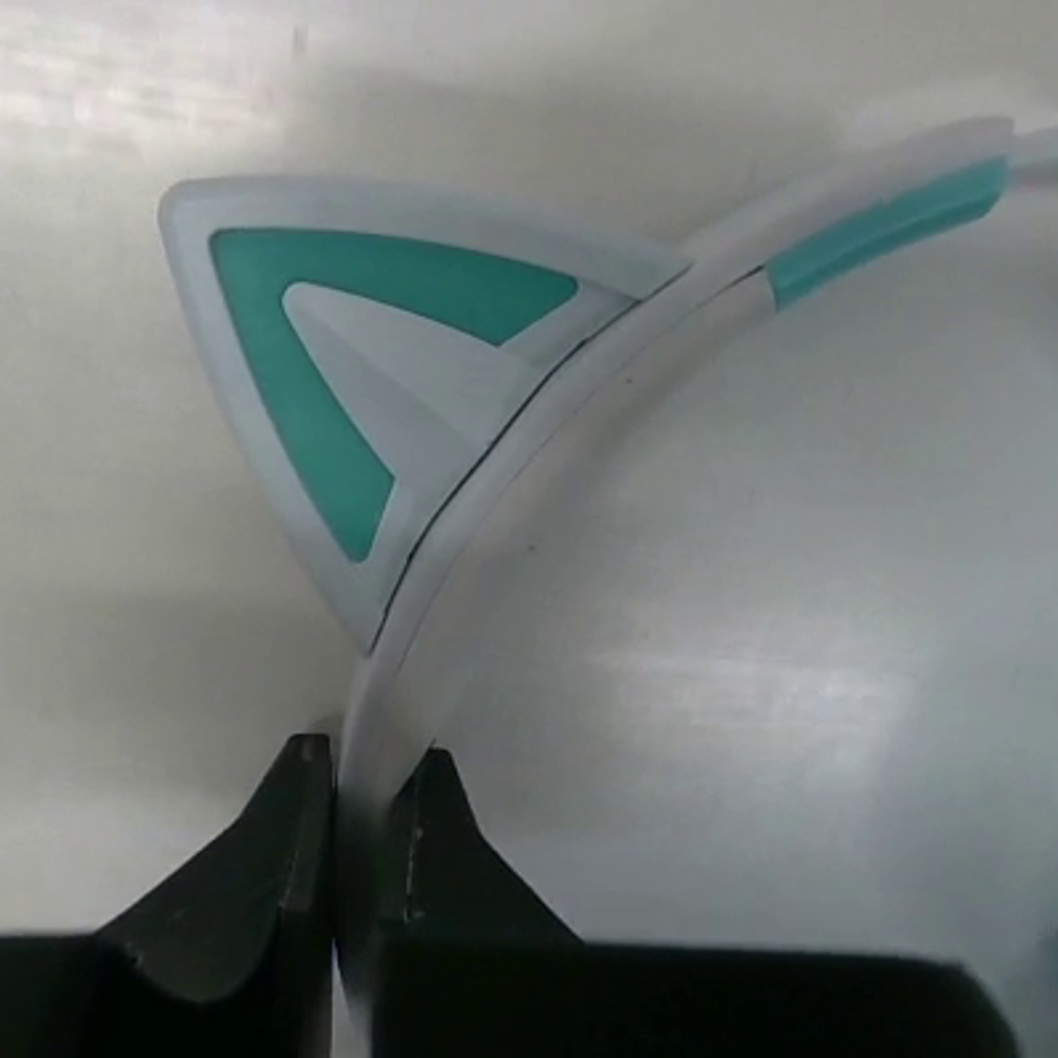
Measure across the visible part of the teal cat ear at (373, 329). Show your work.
Real size ≈ 4.1 cm
Edge pixels: (196, 182), (499, 433)
Size in pixels = sqrt((499 - 196)^2 + (433 - 182)^2) = 393 px
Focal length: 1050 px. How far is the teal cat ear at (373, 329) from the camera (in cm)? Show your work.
Depth = focal length * real size / size in pixels = 1050 * 4.1 / 393 = 11.0 cm
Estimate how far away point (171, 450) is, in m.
0.135
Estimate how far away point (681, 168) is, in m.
0.125
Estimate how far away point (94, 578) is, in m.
0.141
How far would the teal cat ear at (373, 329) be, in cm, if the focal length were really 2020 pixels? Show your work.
Depth = focal length * real size / size in pixels = 2020 * 4.1 / 393 = 21.1 cm
